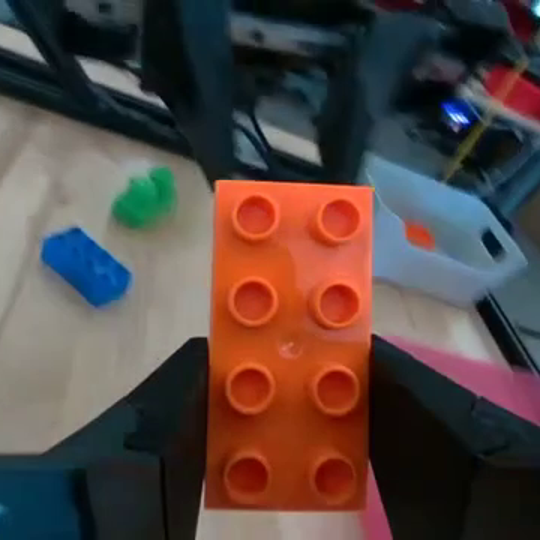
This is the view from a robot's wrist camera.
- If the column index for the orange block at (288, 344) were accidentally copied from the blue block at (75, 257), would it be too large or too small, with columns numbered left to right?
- Too small
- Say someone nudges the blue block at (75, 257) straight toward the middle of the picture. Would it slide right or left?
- Right
